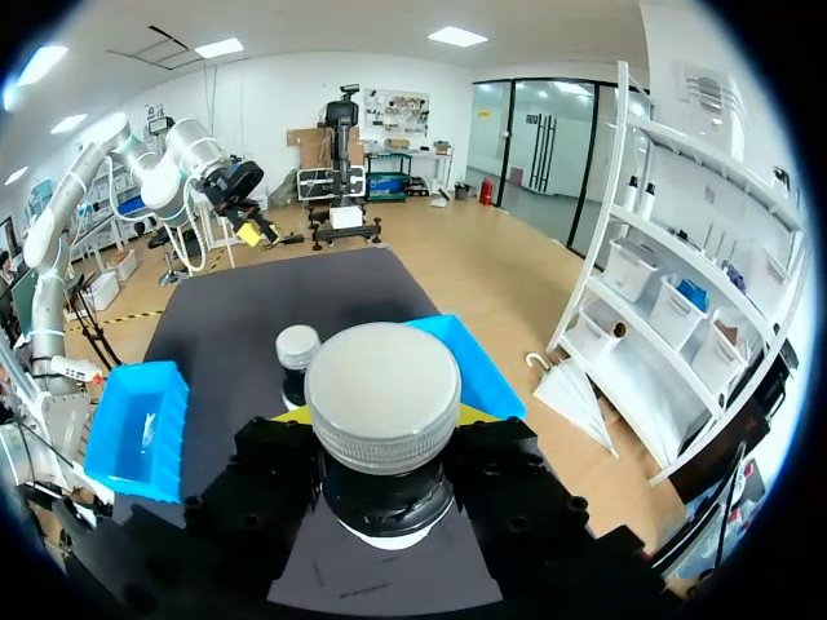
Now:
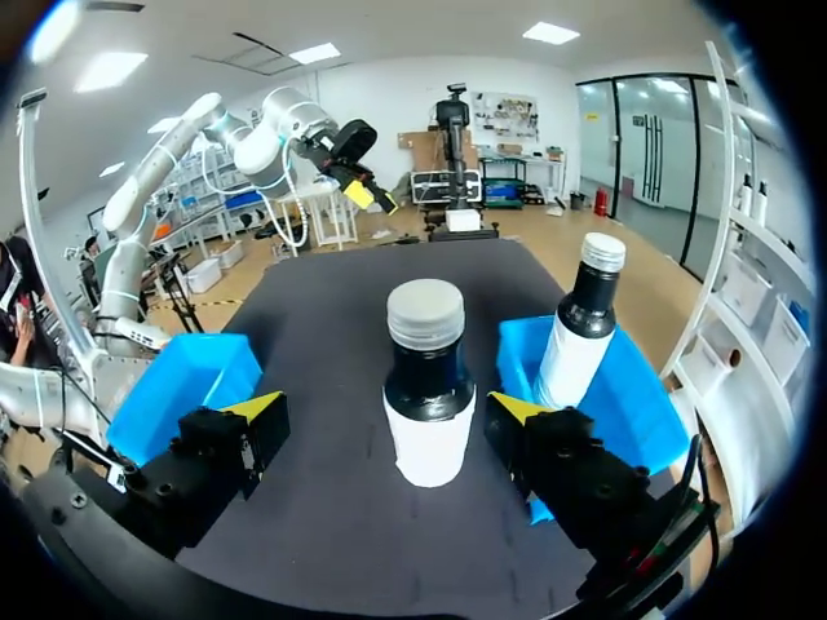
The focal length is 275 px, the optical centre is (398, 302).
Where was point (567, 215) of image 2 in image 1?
[451, 205]
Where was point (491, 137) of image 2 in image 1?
[379, 133]
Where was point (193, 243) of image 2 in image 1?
[88, 254]
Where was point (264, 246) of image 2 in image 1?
[157, 254]
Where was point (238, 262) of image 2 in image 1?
[133, 273]
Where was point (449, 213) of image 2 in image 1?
[332, 211]
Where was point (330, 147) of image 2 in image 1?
[224, 188]
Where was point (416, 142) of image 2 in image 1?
[304, 139]
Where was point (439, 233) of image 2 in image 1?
[323, 231]
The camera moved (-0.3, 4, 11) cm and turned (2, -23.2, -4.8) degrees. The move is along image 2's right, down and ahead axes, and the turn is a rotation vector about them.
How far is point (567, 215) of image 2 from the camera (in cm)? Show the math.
Match in image 1: (451, 205)
Lens distortion: too large to triangulate
Depth by eye ≈ 329.7 cm
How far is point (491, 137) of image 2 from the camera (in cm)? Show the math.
Match in image 1: (379, 133)
Lens distortion: too large to triangulate
Depth by eye ≈ 359.3 cm
